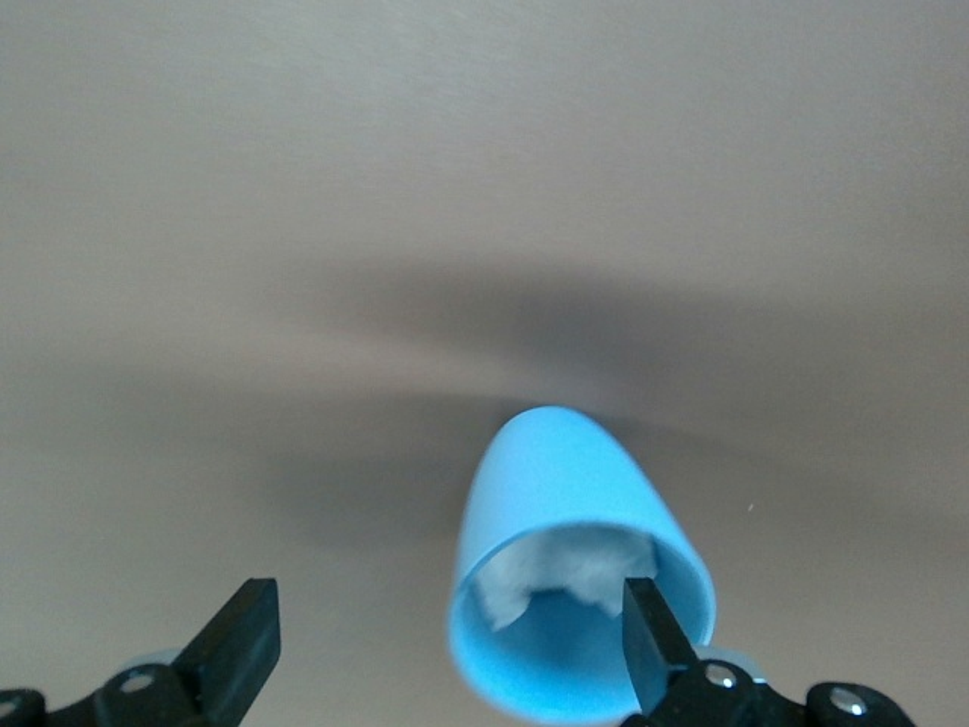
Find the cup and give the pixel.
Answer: <563, 500>
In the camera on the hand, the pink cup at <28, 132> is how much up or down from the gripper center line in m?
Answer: I don't see a pink cup.
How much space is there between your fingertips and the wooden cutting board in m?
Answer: No wooden cutting board in view, so I can't say.
